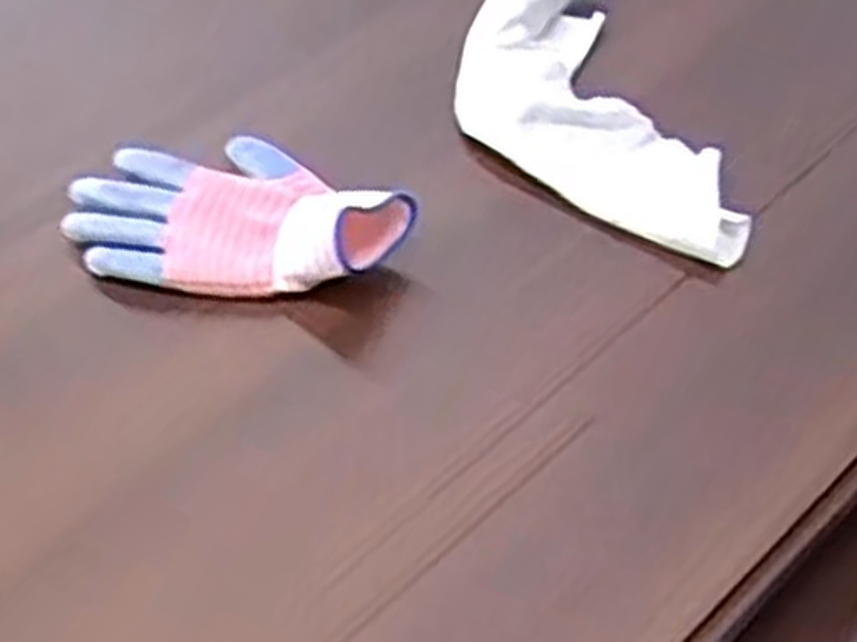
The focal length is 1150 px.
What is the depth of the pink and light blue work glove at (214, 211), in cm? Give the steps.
Opposite edges: (62, 218), (415, 218)
Actual span ≈ 19.4 cm
Span in pixels = 415 - 62 = 353 px
Distance = focal length × actual span / span in pixels = 1150 × 19.4 / 353 = 63.2 cm
